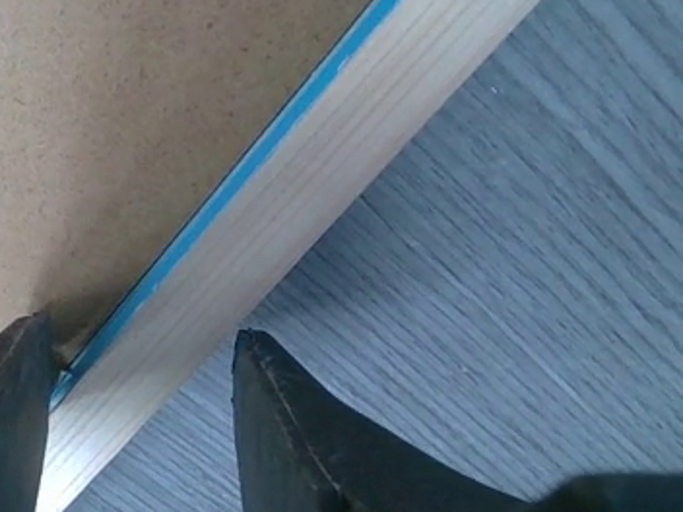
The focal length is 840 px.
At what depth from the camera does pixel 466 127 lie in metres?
0.147

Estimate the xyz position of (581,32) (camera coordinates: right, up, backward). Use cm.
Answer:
(3.6, 3.5, -14.1)

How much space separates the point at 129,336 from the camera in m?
0.140

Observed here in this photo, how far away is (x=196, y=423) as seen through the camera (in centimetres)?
17.6

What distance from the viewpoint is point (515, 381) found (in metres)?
0.176

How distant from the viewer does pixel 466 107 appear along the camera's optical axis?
14.5cm

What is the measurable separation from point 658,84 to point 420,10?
0.048 m

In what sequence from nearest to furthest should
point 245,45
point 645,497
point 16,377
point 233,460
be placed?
point 645,497 → point 16,377 → point 245,45 → point 233,460

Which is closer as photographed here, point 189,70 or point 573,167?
point 189,70

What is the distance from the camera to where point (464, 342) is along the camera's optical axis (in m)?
0.170

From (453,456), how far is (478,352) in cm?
2.8

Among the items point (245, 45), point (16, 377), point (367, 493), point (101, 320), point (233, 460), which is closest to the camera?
point (367, 493)

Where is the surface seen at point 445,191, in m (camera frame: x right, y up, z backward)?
(0.017, 0.011, -0.153)

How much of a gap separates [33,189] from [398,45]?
64 millimetres

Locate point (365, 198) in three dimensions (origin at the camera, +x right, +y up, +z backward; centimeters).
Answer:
(0.3, 1.0, -15.2)

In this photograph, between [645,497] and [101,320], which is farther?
[101,320]

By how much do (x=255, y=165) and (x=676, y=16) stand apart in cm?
6.9

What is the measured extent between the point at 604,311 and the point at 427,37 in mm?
72

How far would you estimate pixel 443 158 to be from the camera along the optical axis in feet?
0.491

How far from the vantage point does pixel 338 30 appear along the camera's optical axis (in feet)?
0.424

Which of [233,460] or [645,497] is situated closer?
[645,497]

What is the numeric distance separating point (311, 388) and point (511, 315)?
6.7cm

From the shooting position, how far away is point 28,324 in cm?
13.4
